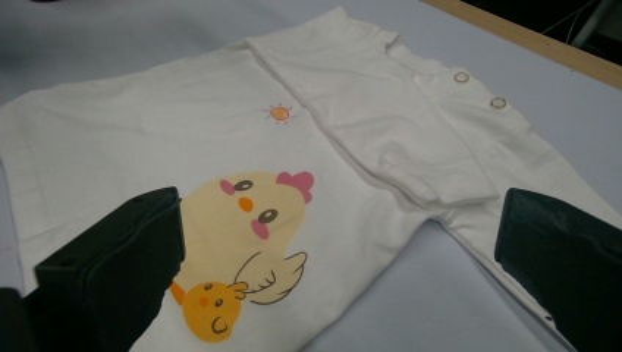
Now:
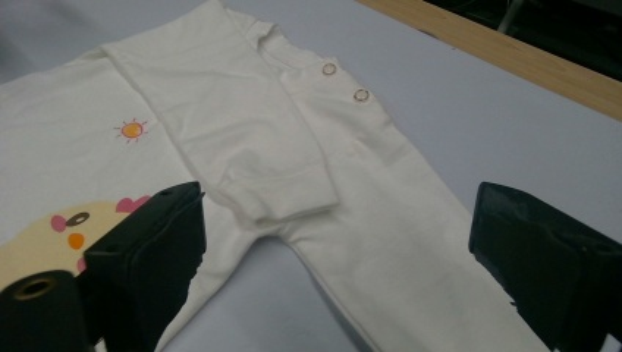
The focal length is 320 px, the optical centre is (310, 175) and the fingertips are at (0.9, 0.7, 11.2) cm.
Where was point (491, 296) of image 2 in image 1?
out of view
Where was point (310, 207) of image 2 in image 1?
[473, 197]
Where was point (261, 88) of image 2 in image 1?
[397, 89]
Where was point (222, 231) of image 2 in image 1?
[386, 210]
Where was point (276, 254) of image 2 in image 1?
[437, 238]
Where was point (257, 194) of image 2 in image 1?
[422, 179]
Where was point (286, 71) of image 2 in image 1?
[417, 75]
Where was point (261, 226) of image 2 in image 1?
[429, 209]
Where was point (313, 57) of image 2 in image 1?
[439, 66]
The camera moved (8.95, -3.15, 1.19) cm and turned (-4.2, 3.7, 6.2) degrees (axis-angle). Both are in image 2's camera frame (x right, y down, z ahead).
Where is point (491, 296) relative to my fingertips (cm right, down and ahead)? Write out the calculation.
In image 1: out of view, so can't triangulate
Estimated depth ~ 17.8 cm
Right of the camera = (x - centre x) * depth / focal length = (491 - 310) * 17.8 / 320 = 10.1 cm
Down from the camera = (y - centre y) * depth / focal length = (296 - 175) * 17.8 / 320 = 6.7 cm
Offset = (right, down, depth) - fingertips = (10.1, 6.7, 17.8) - (0.9, 0.7, 11.2) = (9.2, 6.0, 6.6) cm
Would the fingertips close on that exact spot? no
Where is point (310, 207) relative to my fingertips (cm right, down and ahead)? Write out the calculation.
In image 1: (473, 197)
Lens distortion: small
Without the rotation = (473, 197) rotated by (4.2, -3.7, -6.2) degrees = (448, 157)
Disparity in x = 448 - 310 = 138 px
Pixels from centre = 448 - 310 = 138 px
Depth = (focal length * move right - pixels from centre * move ahead) / disparity = (320 * 8.95 - 138 * 1.19) / 138 = (2864 - 164.22) / 138 = 2699.78 / 138 = 19.6 cm
Right of the camera = (x - centre x) * depth / focal length = (310 - 310) * 19.6 / 320 = 0.0 cm
Down from the camera = (y - centre y) * depth / focal length = (207 - 175) * 19.6 / 320 = 2.0 cm
Offset = (right, down, depth) - fingertips = (0.0, 2.0, 19.6) - (0.9, 0.7, 11.2) = (-0.9, 1.3, 8.4) cm
Would the fingertips close on that exact spot? no
